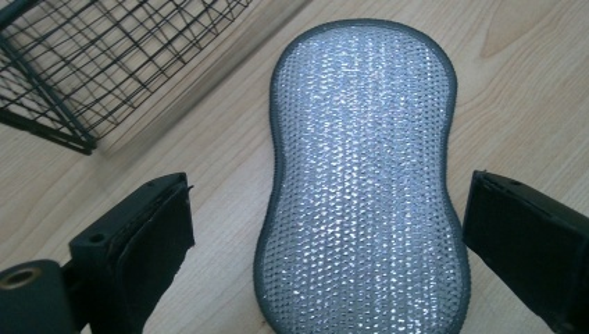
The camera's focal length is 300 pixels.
Which object, the spot at pixel (x=360, y=273) or the spot at pixel (x=47, y=21), has more distance to the camera?
spot at pixel (x=47, y=21)

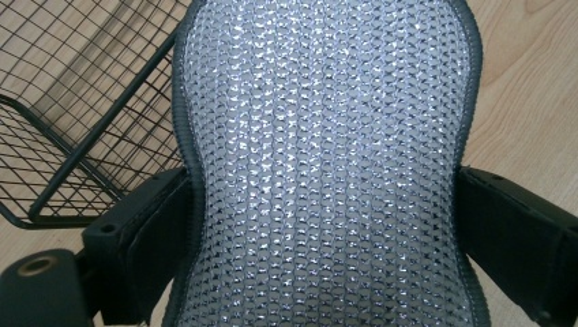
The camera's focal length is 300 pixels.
Which object, the spot at pixel (x=285, y=90) or the spot at pixel (x=505, y=160), has more distance to the camera?
spot at pixel (x=505, y=160)

